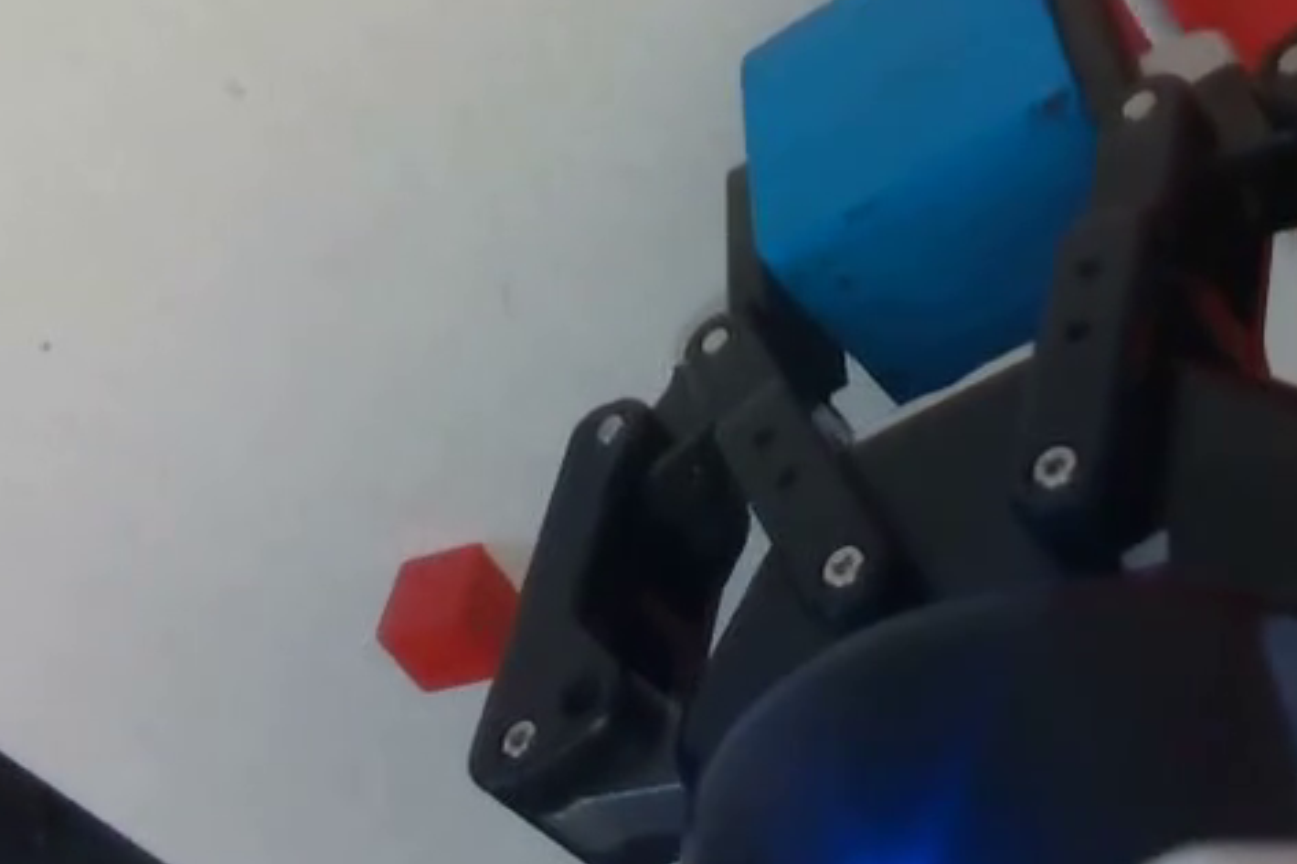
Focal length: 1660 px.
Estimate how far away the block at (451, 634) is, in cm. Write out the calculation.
Real size: about 4.0 cm
Edge pixels: (431, 554), (464, 684)
Size in pixels = sqrt((464 - 431)^2 + (684 - 554)^2) = 134 px
Depth = focal length * real size / size in pixels = 1660 * 4.0 / 134 = 49.6 cm
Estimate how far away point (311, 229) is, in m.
0.434
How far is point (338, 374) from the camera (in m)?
0.465
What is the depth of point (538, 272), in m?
0.433
